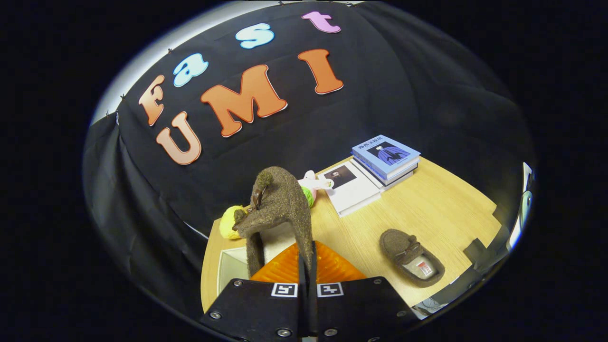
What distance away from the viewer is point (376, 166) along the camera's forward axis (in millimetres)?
491

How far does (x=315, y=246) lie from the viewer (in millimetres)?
123

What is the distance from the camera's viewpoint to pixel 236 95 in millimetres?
585

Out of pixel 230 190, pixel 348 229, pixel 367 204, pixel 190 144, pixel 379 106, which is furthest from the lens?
pixel 230 190

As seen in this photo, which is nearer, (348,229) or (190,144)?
(348,229)

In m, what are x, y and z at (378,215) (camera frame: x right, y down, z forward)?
(0.216, 0.135, 0.429)

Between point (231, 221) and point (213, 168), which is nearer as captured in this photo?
point (231, 221)

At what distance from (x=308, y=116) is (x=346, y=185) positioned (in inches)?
17.04

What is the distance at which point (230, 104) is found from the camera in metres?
0.60

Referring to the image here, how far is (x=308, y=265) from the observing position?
9.8 cm

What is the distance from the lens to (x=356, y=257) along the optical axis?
343 mm

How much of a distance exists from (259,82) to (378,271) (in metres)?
0.92

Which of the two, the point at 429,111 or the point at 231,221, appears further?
the point at 429,111

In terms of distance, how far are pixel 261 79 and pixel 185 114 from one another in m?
0.45

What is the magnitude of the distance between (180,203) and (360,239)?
44.71 inches

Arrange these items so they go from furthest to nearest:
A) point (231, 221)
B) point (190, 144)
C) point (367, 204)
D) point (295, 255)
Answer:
1. point (190, 144)
2. point (231, 221)
3. point (367, 204)
4. point (295, 255)

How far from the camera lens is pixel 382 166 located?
1.533 ft

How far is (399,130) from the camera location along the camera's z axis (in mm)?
827

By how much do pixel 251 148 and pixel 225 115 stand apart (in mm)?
244

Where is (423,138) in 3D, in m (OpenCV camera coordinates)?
(0.793, -0.303, 0.825)

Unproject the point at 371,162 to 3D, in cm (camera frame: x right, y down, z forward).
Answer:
(22.3, -6.1, 51.7)

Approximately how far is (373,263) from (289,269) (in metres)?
0.33

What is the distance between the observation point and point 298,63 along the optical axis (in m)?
0.55
